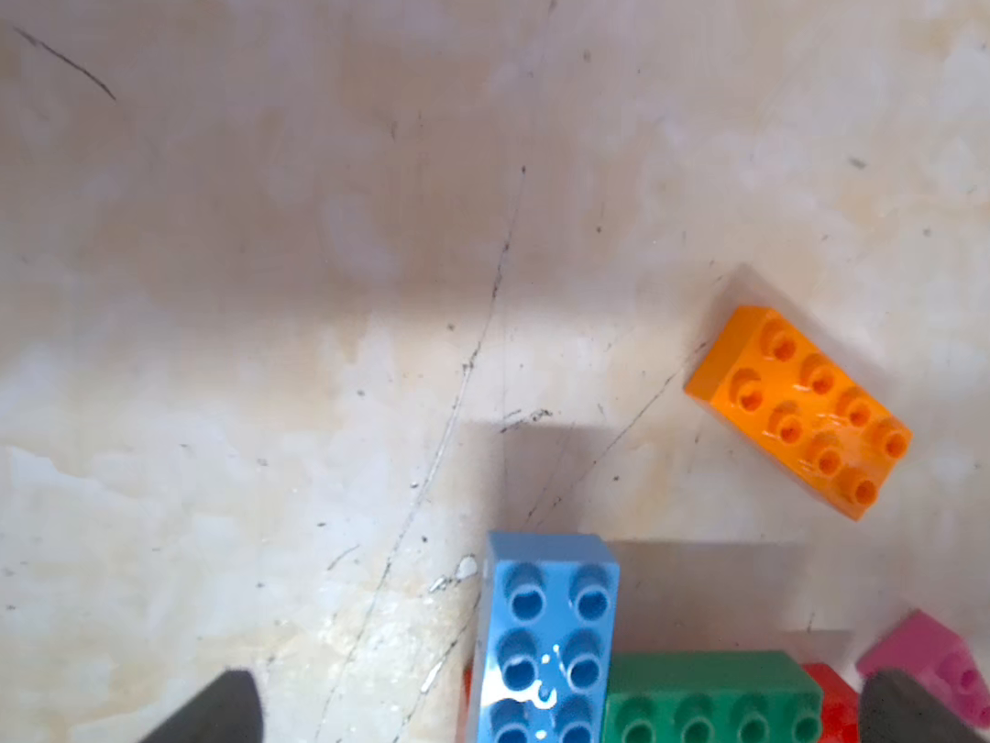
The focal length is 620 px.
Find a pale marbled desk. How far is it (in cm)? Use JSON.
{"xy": [49, 385], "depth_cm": 15.3}
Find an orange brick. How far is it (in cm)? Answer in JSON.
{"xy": [802, 409], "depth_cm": 18.0}
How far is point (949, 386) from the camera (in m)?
0.213
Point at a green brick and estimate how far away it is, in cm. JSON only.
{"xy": [712, 733], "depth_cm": 16.2}
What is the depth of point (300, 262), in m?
0.163
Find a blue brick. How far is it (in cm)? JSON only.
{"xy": [541, 624], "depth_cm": 15.0}
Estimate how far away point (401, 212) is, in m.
0.167
